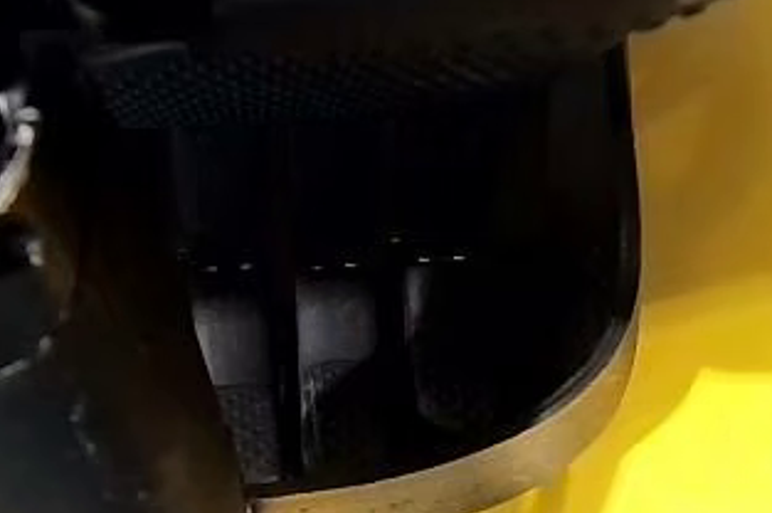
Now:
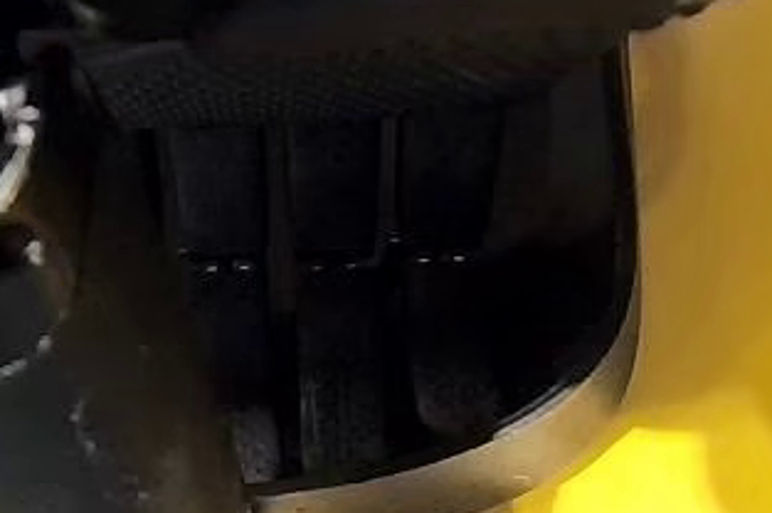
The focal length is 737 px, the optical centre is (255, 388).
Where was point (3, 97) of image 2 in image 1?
on the gripper
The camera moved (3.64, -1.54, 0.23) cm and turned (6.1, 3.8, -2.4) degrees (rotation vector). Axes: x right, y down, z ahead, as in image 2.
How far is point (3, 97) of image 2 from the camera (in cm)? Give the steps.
In image 1: it moves with the camera, so can't triangulate
Depth ≈ 5.4 cm
